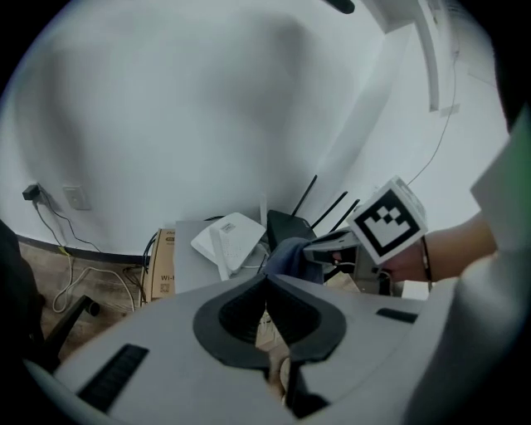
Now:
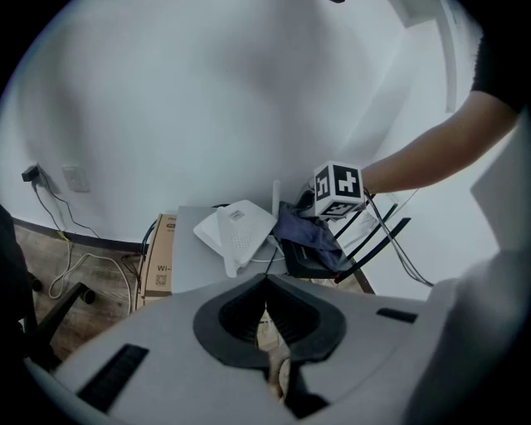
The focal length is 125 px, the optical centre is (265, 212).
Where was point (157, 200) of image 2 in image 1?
[155, 216]
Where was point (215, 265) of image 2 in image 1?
[211, 272]
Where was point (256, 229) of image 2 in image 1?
[246, 239]
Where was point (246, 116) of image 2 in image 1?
[231, 139]
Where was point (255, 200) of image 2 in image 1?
[245, 212]
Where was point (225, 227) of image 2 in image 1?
[217, 239]
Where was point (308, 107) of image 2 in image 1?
[288, 126]
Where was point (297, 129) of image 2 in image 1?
[279, 147]
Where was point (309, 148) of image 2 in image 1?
[292, 163]
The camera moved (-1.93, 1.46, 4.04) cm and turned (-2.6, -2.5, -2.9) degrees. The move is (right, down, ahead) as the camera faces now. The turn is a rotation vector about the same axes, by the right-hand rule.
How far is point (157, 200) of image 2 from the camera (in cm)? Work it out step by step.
Match in image 1: (155, 216)
Lens distortion: too large to triangulate
Estimated depth ≈ 29.7 cm
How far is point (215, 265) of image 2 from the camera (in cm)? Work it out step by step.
Match in image 1: (211, 272)
Lens distortion: too large to triangulate
Estimated depth ≈ 20.9 cm
